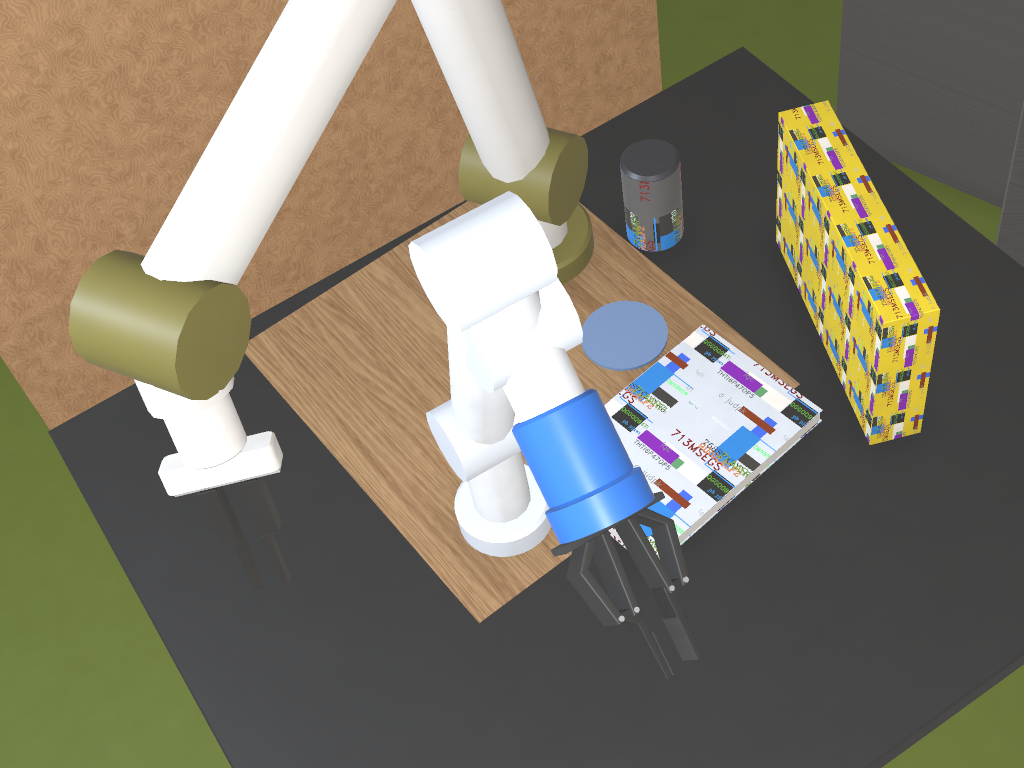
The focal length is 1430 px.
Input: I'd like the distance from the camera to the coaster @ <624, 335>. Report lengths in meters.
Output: about 1.58 m
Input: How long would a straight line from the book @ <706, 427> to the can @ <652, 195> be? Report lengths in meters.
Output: about 0.28 m
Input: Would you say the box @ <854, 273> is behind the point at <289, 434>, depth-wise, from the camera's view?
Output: no
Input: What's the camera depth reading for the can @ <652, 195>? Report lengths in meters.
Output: about 1.58 m
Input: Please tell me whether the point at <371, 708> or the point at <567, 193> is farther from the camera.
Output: the point at <567, 193>
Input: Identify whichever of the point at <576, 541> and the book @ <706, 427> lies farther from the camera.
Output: the book @ <706, 427>
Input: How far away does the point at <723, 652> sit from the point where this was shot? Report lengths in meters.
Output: about 1.34 m
